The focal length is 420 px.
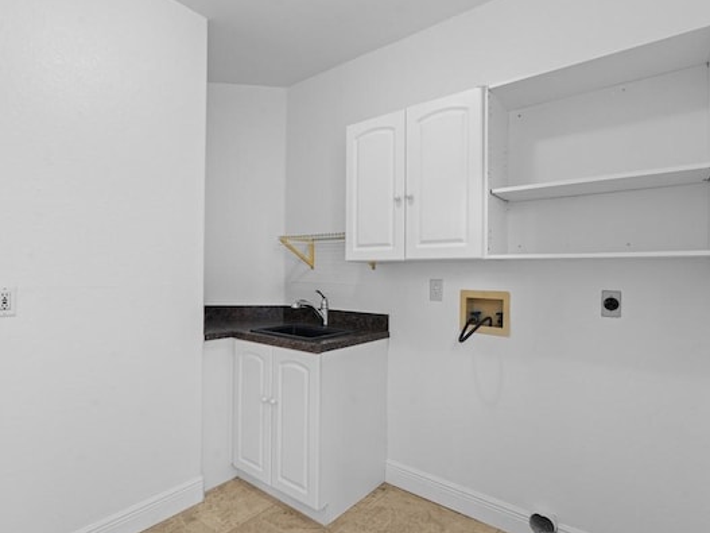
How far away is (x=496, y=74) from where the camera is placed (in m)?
2.05

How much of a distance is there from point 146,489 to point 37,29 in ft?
6.70

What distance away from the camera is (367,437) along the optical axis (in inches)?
90.1

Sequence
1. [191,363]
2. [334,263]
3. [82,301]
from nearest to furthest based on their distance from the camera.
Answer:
[82,301] < [191,363] < [334,263]

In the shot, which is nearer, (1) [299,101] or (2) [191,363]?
(2) [191,363]

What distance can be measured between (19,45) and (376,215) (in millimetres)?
1607

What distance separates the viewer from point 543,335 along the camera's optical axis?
75.2 inches

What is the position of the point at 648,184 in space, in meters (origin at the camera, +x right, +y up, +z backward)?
(1.10, 0.31, -1.59)

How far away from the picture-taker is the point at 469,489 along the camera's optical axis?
83.6 inches

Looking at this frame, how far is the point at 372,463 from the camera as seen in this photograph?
2.33 m

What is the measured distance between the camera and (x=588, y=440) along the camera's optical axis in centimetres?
179

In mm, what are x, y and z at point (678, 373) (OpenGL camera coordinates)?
(1224, -404, -1609)

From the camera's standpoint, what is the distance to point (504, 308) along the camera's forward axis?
202cm

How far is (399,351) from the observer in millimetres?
2402

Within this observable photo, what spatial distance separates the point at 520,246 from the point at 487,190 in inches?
13.7

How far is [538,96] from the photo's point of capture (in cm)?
186

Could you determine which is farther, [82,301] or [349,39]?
[349,39]

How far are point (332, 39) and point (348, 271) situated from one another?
4.49 ft

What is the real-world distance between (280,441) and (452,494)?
0.93 m

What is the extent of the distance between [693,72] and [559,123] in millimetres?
462

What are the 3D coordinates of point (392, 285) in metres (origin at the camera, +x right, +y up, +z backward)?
(0.22, -0.11, -2.44)

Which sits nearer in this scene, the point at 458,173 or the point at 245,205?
the point at 458,173

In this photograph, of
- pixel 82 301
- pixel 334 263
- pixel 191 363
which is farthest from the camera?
pixel 334 263
